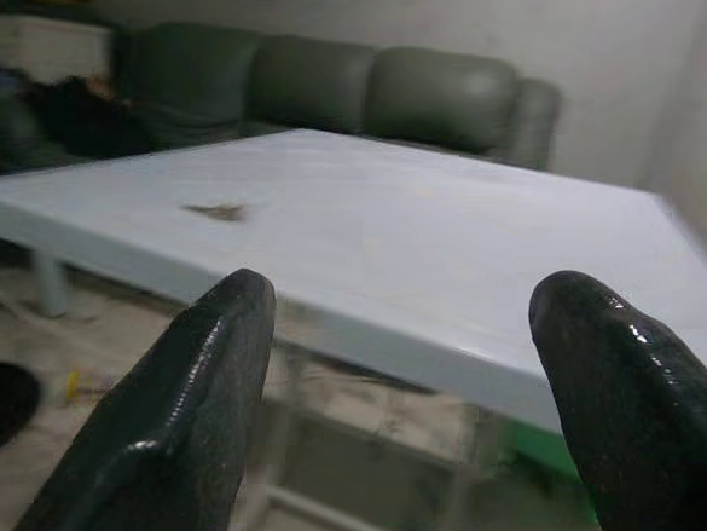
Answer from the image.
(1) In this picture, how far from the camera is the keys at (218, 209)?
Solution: 523 mm.
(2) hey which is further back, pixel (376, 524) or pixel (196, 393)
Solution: Pixel (376, 524).
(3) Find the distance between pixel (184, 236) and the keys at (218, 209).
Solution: 83 mm.
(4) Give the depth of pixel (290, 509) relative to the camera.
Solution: 994 mm.
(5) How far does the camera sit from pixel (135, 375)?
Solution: 65 mm.
